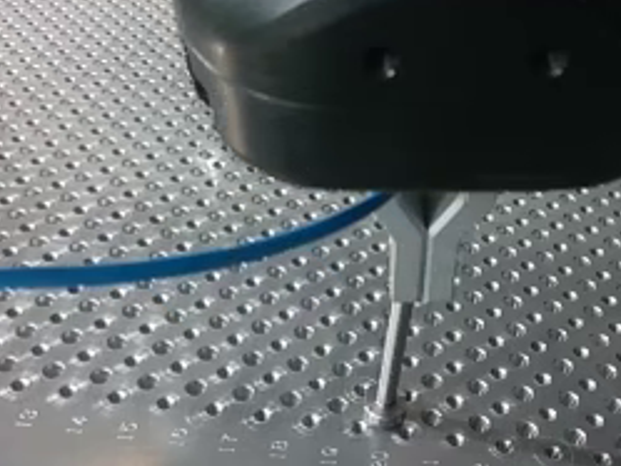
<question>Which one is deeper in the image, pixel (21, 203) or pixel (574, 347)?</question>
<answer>pixel (21, 203)</answer>
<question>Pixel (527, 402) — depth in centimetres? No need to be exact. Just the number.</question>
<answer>32</answer>
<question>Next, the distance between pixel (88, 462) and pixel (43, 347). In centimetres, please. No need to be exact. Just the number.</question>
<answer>7</answer>
